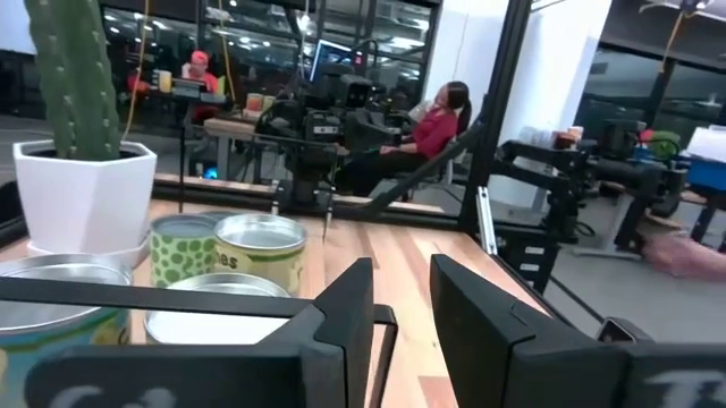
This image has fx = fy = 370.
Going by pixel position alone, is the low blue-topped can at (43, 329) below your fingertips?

Yes

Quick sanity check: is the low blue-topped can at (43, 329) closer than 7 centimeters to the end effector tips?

No

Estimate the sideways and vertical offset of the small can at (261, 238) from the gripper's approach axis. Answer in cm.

8.9 centimeters to the left, 5.9 centimeters down

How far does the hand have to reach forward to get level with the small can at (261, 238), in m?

0.152 meters

